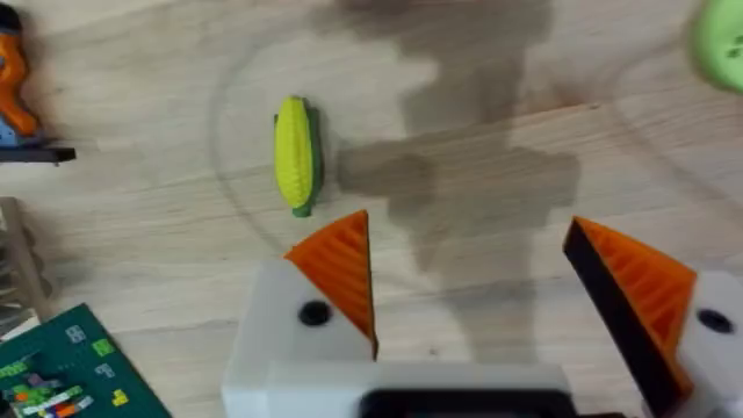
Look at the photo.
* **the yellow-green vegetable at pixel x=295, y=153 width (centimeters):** 4
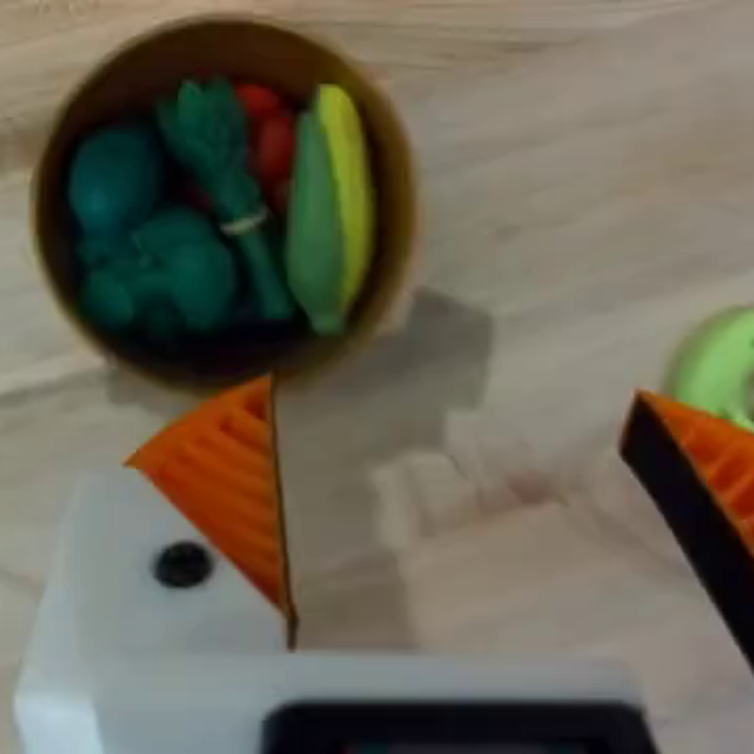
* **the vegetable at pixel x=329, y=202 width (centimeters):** 3
